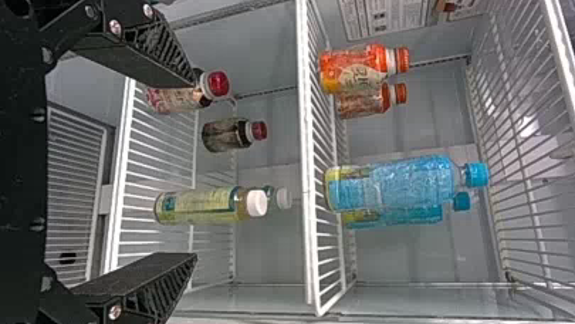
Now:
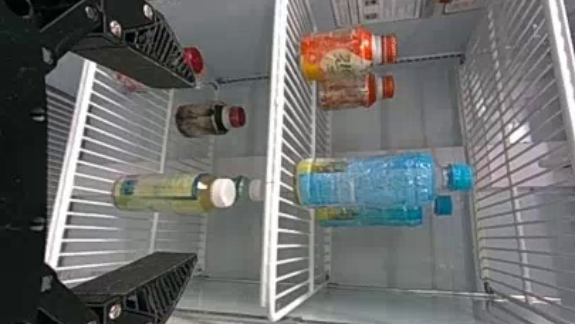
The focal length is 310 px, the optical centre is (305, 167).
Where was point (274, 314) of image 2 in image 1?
[320, 310]
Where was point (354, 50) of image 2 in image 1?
[370, 64]
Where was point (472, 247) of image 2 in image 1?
[490, 240]
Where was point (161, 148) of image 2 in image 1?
[191, 164]
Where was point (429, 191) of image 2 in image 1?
[449, 189]
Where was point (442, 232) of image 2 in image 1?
[461, 227]
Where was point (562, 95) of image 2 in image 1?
[567, 97]
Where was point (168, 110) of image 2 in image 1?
[195, 128]
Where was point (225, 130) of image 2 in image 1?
[248, 143]
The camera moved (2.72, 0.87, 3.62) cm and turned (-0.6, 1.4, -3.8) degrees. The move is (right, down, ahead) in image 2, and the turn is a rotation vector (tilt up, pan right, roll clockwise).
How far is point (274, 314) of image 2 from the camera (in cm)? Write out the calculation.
Match in image 1: (320, 310)
Lens distortion: small
With the camera's turn undone = (320, 310) rotated by (0.6, -1.4, 3.8) degrees = (303, 306)
Shift in x = 303 - 274 = 29 px
Pixels from centre = 303 - 305 = -2 px
Depth = (focal length * move right - pixels from centre * move ahead) / shift = (310 * 2.72 - (-2) * 3.62) / 29 = (843.2 - (-7.24)) / 29 = 850.44 / 29 = 29.3 cm
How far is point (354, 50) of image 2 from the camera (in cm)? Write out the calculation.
Match in image 1: (370, 64)
Lens distortion: small
With the camera's turn undone = (370, 64) rotated by (0.6, -1.4, 3.8) degrees = (369, 65)
Shift in x = 369 - 354 = 15 px
Pixels from centre = 369 - 305 = 64 px
Depth = (focal length * move right - pixels from centre * move ahead) / shift = (310 * 2.72 - 64 * 3.62) / 15 = (843.2 - 231.68) / 15 = 611.52 / 15 = 40.8 cm
